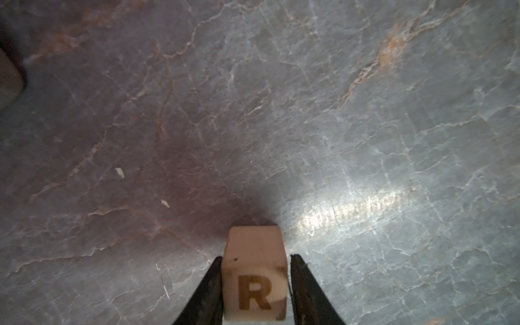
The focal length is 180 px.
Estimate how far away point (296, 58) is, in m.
0.091
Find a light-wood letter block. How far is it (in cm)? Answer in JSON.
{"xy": [255, 259], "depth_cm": 8.3}
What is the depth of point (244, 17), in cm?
8.7
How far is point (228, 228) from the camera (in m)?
0.109
